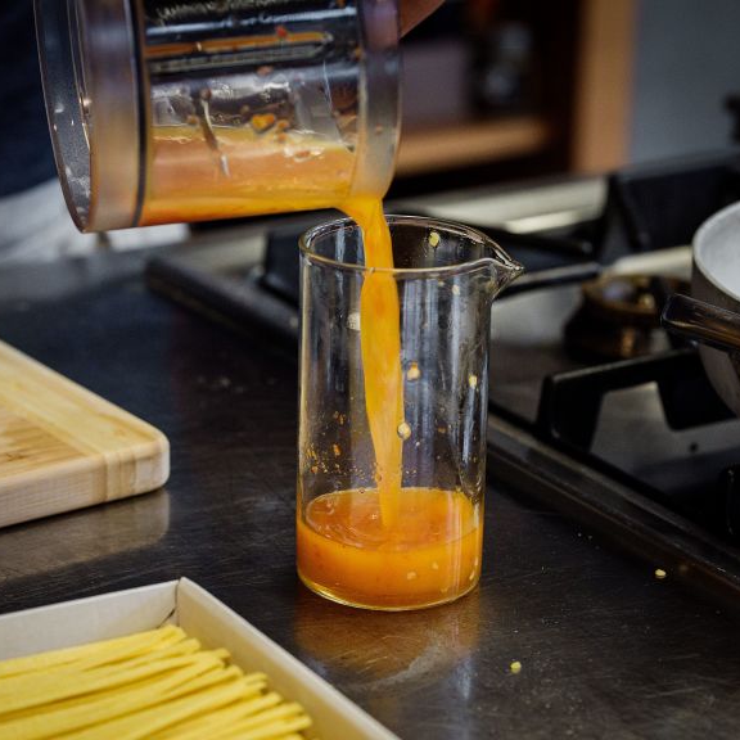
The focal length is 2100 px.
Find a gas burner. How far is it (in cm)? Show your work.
Position in the image: (621, 316)
Edge pixels: (565, 347), (686, 281)
Size in the image = √((686 − 565)² + (347 − 281)²) = 138 px
Actual size ≈ 7.1 cm
Distance = focal length × actual size / size in the image = 2100 × 7.1 / 138 = 108.0 cm
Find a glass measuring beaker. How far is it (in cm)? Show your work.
Position in the image: (428, 420)
Edge pixels: (382, 605), (405, 216)
Size in the image = √((405 − 382)² + (605 − 216)²) = 390 px
Actual size ≈ 15.5 cm
Distance = focal length × actual size / size in the image = 2100 × 15.5 / 390 = 83.5 cm
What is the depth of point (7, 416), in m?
0.970
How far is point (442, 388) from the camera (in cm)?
83.2
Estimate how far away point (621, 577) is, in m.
0.857
